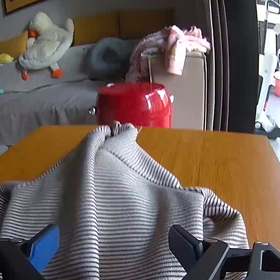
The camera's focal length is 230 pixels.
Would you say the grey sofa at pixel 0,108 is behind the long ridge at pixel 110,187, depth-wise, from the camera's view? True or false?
true
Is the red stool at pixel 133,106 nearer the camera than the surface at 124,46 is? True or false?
true
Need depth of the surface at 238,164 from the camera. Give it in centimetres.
34.7
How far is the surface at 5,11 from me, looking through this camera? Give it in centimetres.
175.6
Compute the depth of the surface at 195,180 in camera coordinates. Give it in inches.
12.2
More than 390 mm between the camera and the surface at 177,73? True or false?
true
